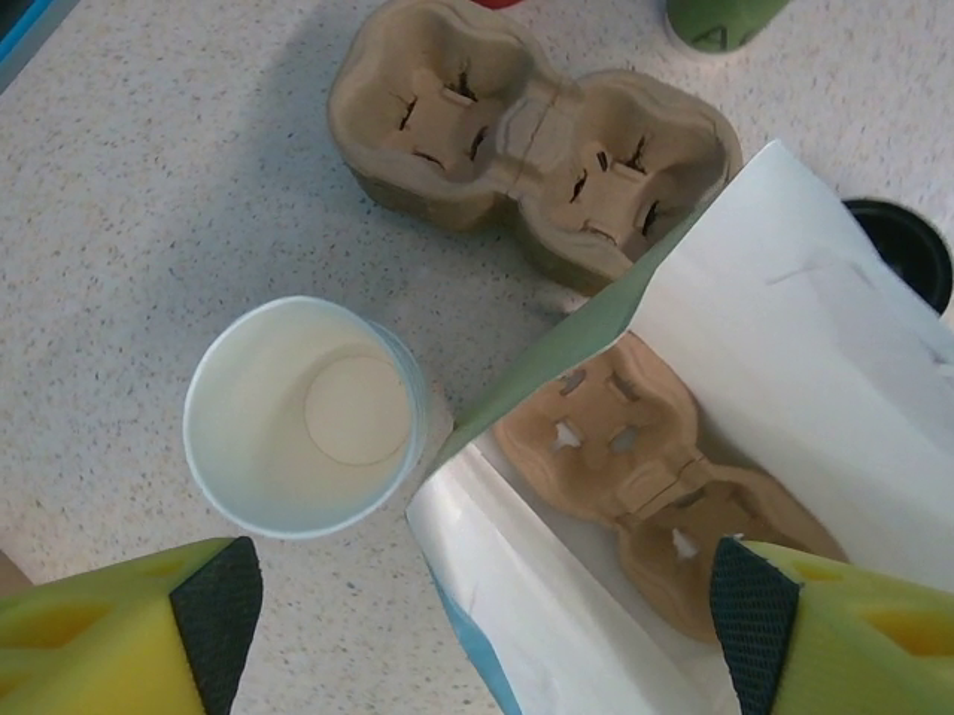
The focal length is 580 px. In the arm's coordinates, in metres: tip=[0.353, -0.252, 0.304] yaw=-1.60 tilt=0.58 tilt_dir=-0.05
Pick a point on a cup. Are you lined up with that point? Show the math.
Cup: pixel (306, 420)
Going straight down, the gripper lands at: (482, 457)
Gap right in the picture ≈ -0.095 m
Gap up in the picture ≈ 0.023 m
Picture right, in the arm's axes = (cos(yaw), sin(yaw)) = (cos(-1.60), sin(-1.60)) = (-0.029, -1.000)
Picture up, in the arm's axes = (-sin(yaw), cos(yaw)) = (1.000, -0.029)
Move = gap right × picture right + gap up × picture up = -0.095 × (-0.029, -1.000) + 0.023 × (1.000, -0.029) = (0.026, 0.094) m
Target = tip + move = (0.353, -0.252) + (0.026, 0.094) = (0.379, -0.158) m
Distance to move = √(0.026² + 0.094²) = 0.098 m
Lined up (within 0.02 m)? 0.098 ≥ 0.02, so no
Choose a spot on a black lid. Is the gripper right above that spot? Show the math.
Black lid: pixel (905, 242)
Going straight down, the gripper lands at: (482, 457)
Gap right in the picture ≈ 0.246 m
Gap up in the picture ≈ 0.126 m
Picture right, in the arm's axes = (cos(yaw), sin(yaw)) = (cos(-1.60), sin(-1.60)) = (-0.029, -1.000)
Picture up, in the arm's axes = (-sin(yaw), cos(yaw)) = (1.000, -0.029)
Move = gap right × picture right + gap up × picture up = 0.246 × (-0.029, -1.000) + 0.126 × (1.000, -0.029) = (0.119, -0.250) m
Target = tip + move = (0.353, -0.252) + (0.119, -0.250) = (0.472, -0.502) m
Distance to move = √(0.119² + (-0.250)²) = 0.277 m
Lined up (within 0.02 m)? 0.277 ≥ 0.02, so no
